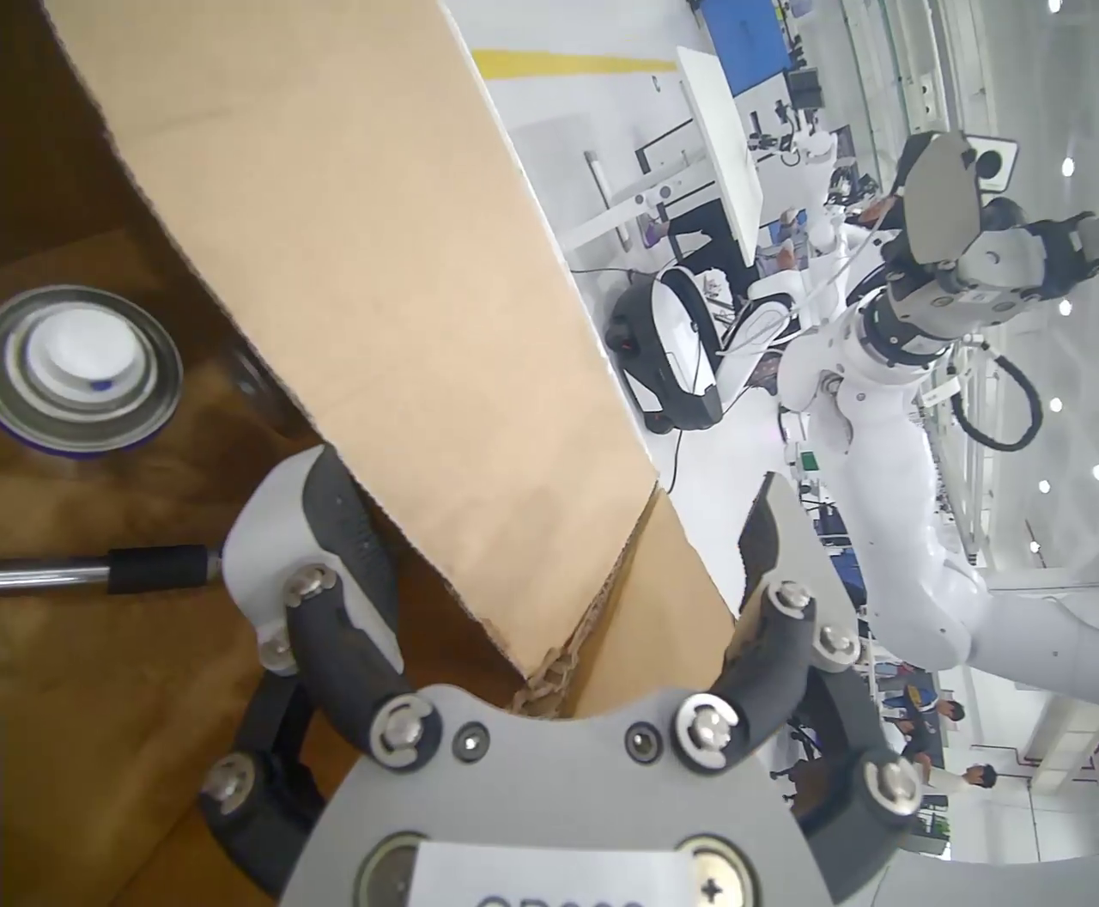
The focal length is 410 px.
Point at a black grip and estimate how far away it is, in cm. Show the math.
Pixel: (173, 565)
Edges: (156, 547), (159, 590)
Size in the image = √((159 − 156)² + (590 − 547)²) = 43 px
Actual size ≈ 1.8 cm
Depth = focal length × actual size / size in the image = 410 × 1.8 / 43 = 17.2 cm
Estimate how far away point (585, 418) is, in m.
0.175
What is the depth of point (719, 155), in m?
1.082
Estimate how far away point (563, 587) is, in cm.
15.7
